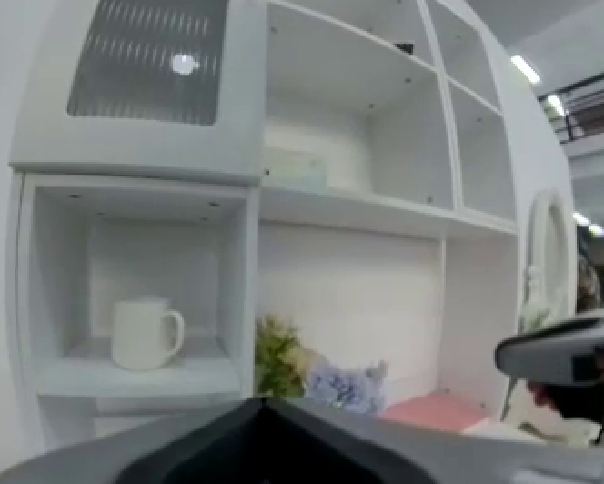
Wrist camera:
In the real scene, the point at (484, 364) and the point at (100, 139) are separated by 97 centimetres, point to point.
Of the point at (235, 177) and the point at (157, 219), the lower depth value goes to the point at (235, 177).
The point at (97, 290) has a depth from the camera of 41 centimetres.
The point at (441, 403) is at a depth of 72 centimetres.
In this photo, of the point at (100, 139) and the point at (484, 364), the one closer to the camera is the point at (100, 139).
